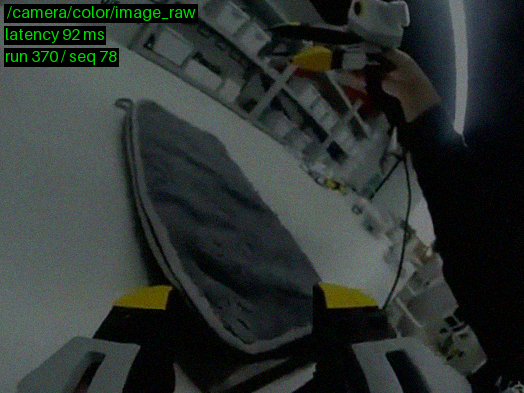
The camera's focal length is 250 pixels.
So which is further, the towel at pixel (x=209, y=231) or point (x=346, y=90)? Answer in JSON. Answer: {"answer": "point (x=346, y=90)"}
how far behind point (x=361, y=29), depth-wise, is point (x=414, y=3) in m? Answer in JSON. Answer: {"answer_m": 1.4}
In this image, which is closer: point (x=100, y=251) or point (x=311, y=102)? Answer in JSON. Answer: {"answer": "point (x=100, y=251)"}
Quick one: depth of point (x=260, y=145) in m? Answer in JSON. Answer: {"answer_m": 0.9}
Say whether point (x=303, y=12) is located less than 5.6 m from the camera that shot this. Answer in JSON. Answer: {"answer": true}
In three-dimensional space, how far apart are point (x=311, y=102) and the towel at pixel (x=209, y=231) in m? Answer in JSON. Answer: {"answer_m": 3.3}
